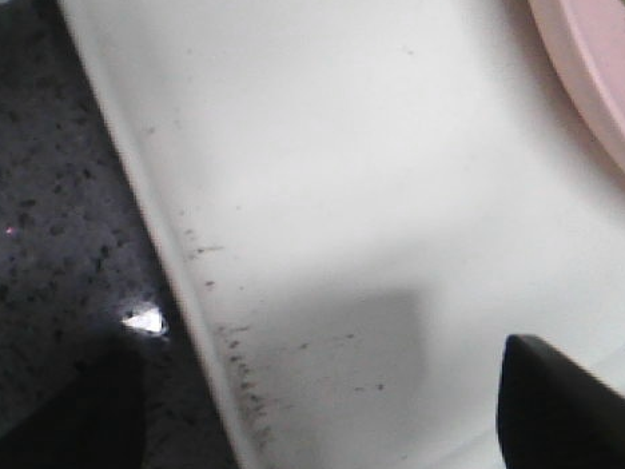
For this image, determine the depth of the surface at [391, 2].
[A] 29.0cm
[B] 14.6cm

B

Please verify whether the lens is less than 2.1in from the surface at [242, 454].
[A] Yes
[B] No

B

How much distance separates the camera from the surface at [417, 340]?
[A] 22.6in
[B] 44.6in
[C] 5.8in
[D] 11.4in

C

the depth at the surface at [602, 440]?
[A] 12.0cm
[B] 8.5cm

B

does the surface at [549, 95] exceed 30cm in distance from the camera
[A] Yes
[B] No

B

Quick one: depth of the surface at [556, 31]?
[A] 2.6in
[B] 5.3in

B

